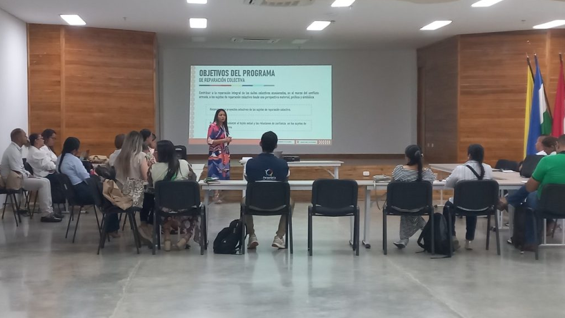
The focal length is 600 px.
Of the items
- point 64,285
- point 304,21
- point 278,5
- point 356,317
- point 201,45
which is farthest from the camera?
point 201,45

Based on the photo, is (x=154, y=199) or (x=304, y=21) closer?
(x=154, y=199)

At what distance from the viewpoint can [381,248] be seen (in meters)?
6.43

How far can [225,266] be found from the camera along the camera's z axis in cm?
556

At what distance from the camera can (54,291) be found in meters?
4.69

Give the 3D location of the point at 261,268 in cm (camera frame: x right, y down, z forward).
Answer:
(-19, 100, 550)

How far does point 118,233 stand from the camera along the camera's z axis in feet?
23.7

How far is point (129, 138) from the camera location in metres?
6.25

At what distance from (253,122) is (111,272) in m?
8.13

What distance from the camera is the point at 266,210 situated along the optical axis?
19.9 ft

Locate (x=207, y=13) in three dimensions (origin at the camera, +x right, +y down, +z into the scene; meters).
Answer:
(-1.22, -2.36, 9.77)

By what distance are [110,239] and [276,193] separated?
223cm

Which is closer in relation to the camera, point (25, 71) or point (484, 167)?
point (484, 167)

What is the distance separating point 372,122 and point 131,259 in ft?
32.7

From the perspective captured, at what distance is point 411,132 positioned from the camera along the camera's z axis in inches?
590

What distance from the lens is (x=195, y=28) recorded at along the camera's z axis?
11407 mm

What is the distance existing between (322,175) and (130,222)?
5.81 m

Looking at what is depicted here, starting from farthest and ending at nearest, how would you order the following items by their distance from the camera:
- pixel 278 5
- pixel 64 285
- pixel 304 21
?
pixel 304 21, pixel 278 5, pixel 64 285

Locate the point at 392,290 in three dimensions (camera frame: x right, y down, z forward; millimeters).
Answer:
(867, 1035, 4746)

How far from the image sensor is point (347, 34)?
1213 centimetres

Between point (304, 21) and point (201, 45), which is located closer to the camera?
point (304, 21)

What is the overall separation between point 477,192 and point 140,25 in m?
7.21

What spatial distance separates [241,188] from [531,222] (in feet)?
9.84
